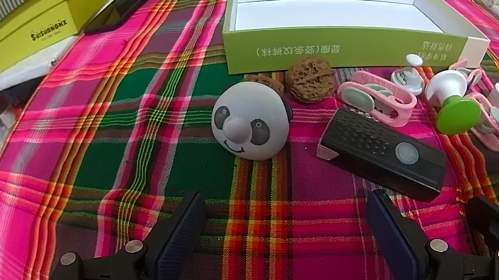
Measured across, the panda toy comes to 0.043 metres.
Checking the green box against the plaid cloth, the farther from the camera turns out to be the green box.
